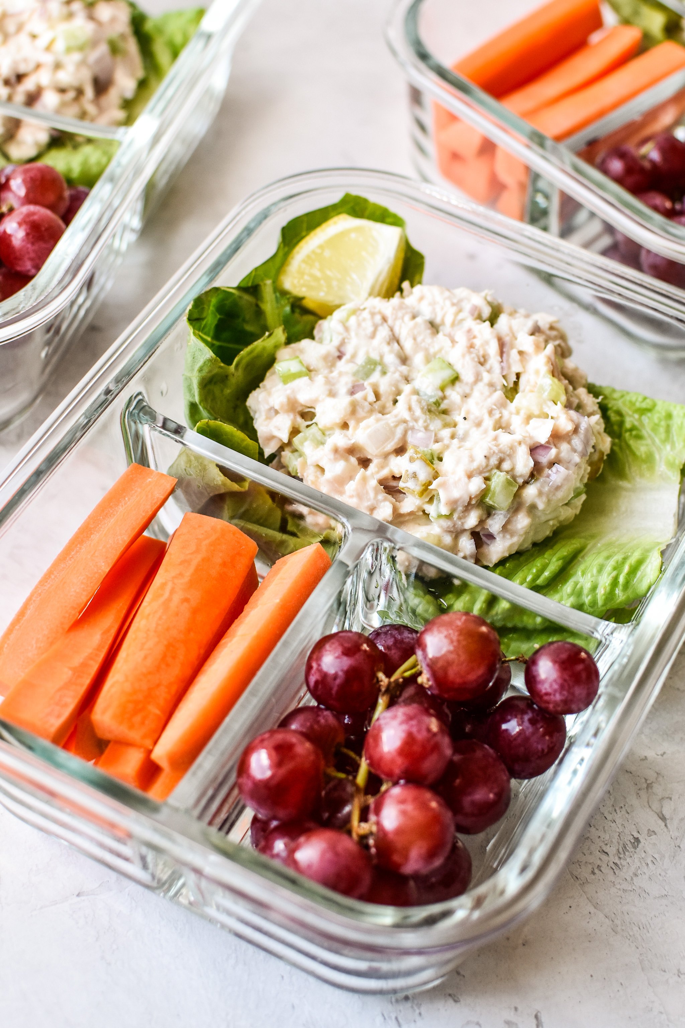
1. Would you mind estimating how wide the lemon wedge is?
That'd be about 0.027 meters.
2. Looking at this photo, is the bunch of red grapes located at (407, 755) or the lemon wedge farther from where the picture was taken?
The lemon wedge is more distant.
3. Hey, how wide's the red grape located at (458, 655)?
I'd say 0.020 meters.
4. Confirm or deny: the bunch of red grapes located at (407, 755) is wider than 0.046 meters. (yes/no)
yes
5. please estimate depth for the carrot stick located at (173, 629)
Depth: 0.333 meters.
